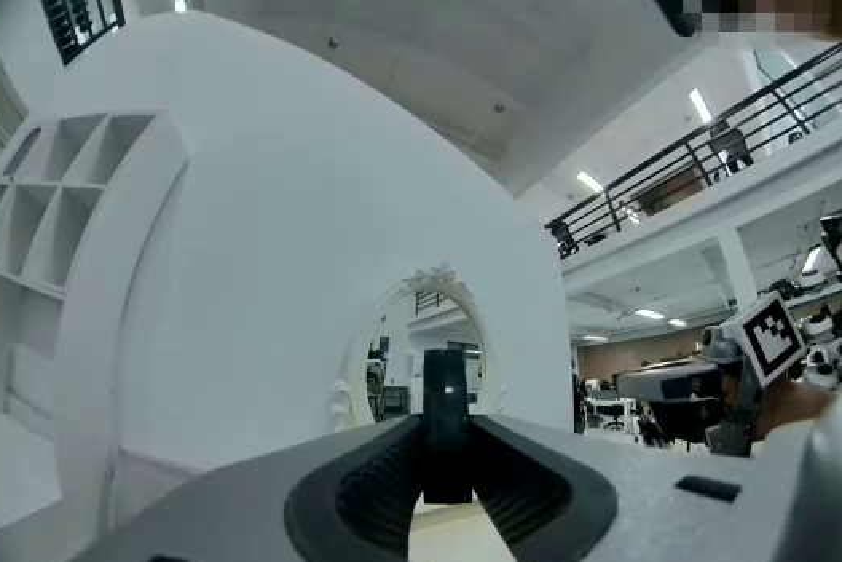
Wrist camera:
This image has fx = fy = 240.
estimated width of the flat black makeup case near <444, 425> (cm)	2
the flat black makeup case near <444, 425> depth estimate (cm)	10
